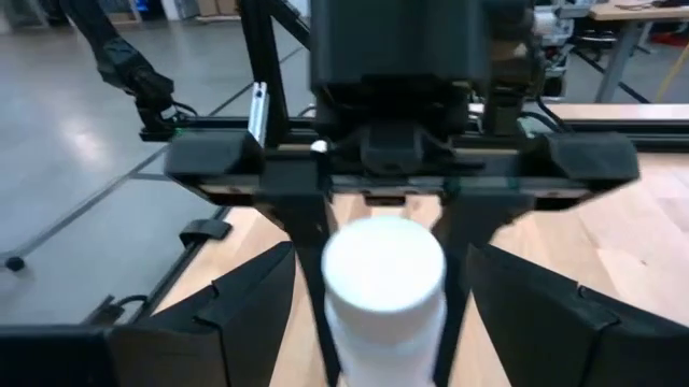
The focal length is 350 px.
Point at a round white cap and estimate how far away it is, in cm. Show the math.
Pixel: (383, 257)
Edges: (383, 216), (383, 343)
Span in pixels = 343 − 216 = 127 px
Physical span ≈ 4.0 cm
Depth = focal length × physical span ÷ span in pixels = 350 × 4.0 ÷ 127 = 11.0 cm
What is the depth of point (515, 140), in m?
0.523
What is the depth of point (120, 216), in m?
1.912
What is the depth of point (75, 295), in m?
1.457
